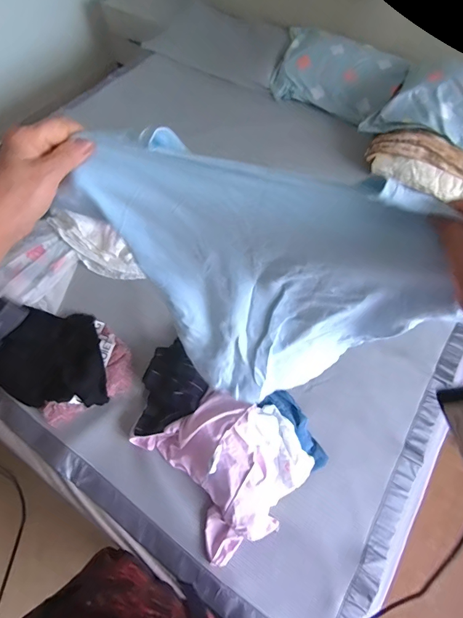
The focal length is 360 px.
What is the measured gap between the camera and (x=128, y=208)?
395 millimetres

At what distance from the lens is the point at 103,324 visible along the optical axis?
1.066m

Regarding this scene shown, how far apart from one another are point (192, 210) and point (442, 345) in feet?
3.133

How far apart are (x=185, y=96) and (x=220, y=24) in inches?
18.44

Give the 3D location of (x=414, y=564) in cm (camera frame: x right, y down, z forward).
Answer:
(62.1, 86.5, 123.3)

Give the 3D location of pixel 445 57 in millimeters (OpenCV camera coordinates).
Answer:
(755, -885, 1284)

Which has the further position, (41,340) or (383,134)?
(383,134)

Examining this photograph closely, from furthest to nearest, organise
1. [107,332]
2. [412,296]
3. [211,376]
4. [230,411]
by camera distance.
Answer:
1. [107,332]
2. [230,411]
3. [211,376]
4. [412,296]

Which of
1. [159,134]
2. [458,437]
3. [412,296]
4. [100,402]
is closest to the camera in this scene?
[458,437]

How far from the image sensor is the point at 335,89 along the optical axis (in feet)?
5.083

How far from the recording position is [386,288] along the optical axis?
0.409 m

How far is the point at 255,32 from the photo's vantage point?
65.90 inches

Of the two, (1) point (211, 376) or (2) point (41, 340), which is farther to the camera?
(2) point (41, 340)

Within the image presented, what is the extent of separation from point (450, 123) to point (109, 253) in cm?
120.0

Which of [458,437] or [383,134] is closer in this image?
[458,437]

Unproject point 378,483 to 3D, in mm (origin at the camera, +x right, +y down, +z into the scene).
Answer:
(354, 418, 875)

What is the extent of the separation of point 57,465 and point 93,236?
0.670 m

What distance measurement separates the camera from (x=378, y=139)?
132.3cm

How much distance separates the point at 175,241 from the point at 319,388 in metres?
0.694

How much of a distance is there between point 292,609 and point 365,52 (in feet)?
6.312

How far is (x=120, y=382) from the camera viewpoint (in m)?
0.950

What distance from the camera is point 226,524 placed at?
0.808 meters

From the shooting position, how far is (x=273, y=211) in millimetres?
366
